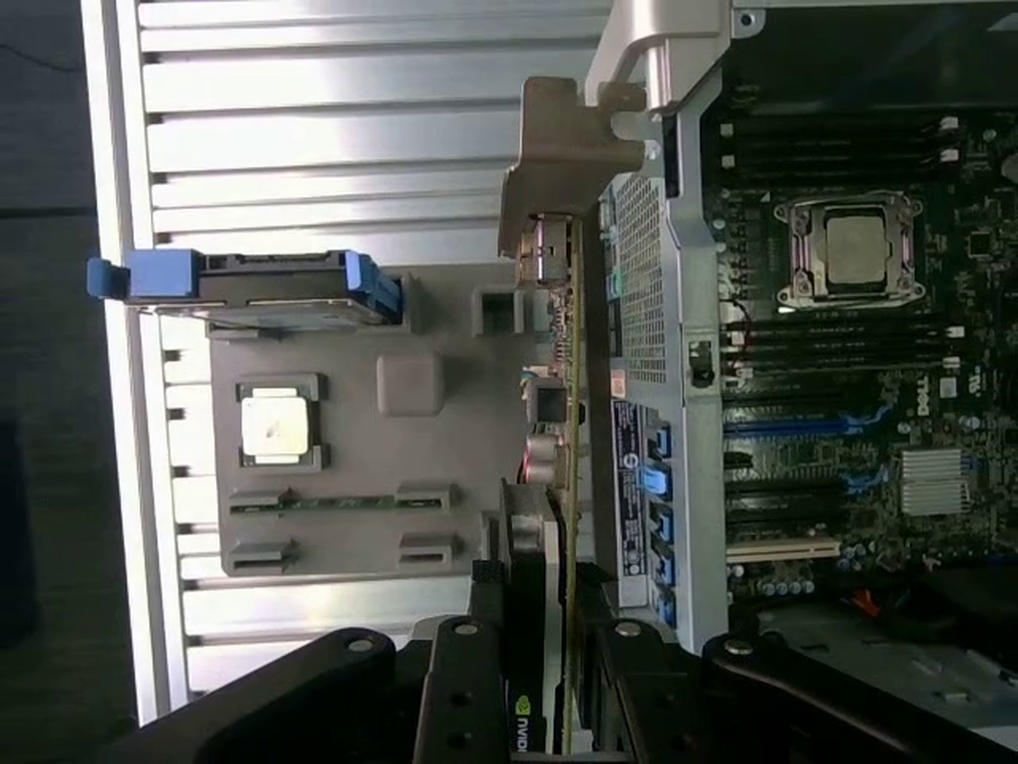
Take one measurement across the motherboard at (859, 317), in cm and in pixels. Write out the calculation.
Physical size ≈ 31.4 cm
Opposite edges: (859, 115), (859, 588)
Size in pixels = 588 - 115 = 473 px
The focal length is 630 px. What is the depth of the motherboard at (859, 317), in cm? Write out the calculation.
Depth = focal length · physical size / size in pixels = 630 · 31.4 / 473 = 41.8 cm
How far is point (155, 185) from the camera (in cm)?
42.6
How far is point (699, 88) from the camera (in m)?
0.27
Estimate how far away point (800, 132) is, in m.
0.41
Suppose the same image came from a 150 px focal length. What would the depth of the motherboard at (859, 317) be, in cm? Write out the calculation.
Depth = focal length · physical size / size in pixels = 150 · 31.4 / 473 = 10.0 cm
